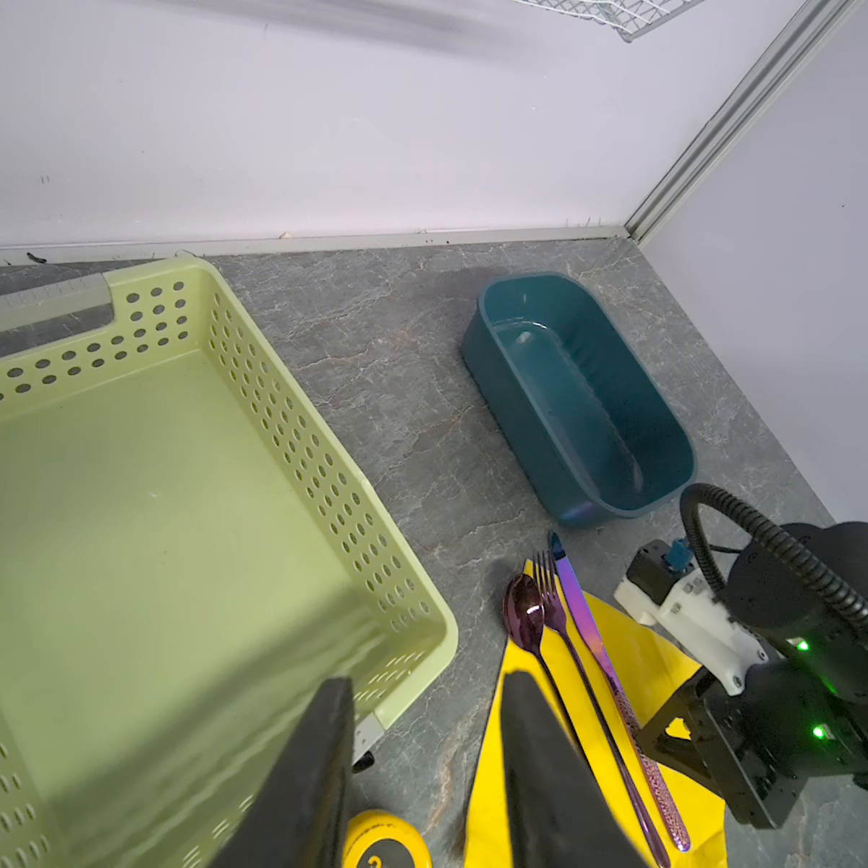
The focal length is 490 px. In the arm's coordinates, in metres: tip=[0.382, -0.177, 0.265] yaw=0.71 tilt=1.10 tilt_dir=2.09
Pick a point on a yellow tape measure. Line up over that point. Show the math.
Yellow tape measure: at (383, 839)
Where the gripper would land: (266, 764)
Offset right in the picture ≈ 0.066 m
Offset up in the picture ≈ -0.033 m
Picture right, in the arm's axes = (cos(yaw), sin(yaw)) = (cos(0.71), sin(0.71)) = (0.758, 0.652)
Picture up, in the arm's axes = (-sin(yaw), cos(yaw)) = (-0.652, 0.758)
Move = offset right * picture right + offset up * picture up = 0.066 * (0.758, 0.652) + (-0.033) * (-0.652, 0.758) = (0.072, 0.018) m
Goal = tip + move = (0.382, -0.177) + (0.072, 0.018) = (0.454, -0.159) m
Length of the move = sqrt(0.072^2 + 0.018^2) = 0.074 m
Lined up already (within 0.02 m)? 0.074 >= 0.02, so no
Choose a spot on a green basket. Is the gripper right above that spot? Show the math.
Green basket: at (118, 547)
Where the gripper would land: (266, 764)
Offset right in the picture ≈ -0.110 m
Offset up in the picture ≈ 0.107 m
Picture right, in the arm's axes = (cos(yaw), sin(yaw)) = (cos(0.71), sin(0.71)) = (0.758, 0.652)
Picture up, in the arm's axes = (-sin(yaw), cos(yaw)) = (-0.652, 0.758)
Move = offset right * picture right + offset up * picture up = -0.110 * (0.758, 0.652) + 0.107 * (-0.652, 0.758) = (-0.153, 0.009) m
Goal = tip + move = (0.382, -0.177) + (-0.153, 0.009) = (0.229, -0.168) m
Length of the move = sqrt((-0.153)^2 + 0.009^2) = 0.153 m
Lined up (within 0.02 m)? 0.153 >= 0.02, so no
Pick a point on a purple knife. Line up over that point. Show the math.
Purple knife: at (571, 589)
Where the gripper would land: (266, 764)
Offset right in the picture ≈ 0.232 m
Offset up in the picture ≈ 0.117 m
Picture right, in the arm's axes = (cos(yaw), sin(yaw)) = (cos(0.71), sin(0.71)) = (0.758, 0.652)
Picture up, in the arm's axes = (-sin(yaw), cos(yaw)) = (-0.652, 0.758)
Move = offset right * picture right + offset up * picture up = 0.232 * (0.758, 0.652) + 0.117 * (-0.652, 0.758) = (0.100, 0.240) m
Goal = tip + move = (0.382, -0.177) + (0.100, 0.240) = (0.482, 0.063) m
Length of the move = sqrt(0.100^2 + 0.240^2) = 0.260 m
Lined up already (within 0.02 m)? 0.260 >= 0.02, so no
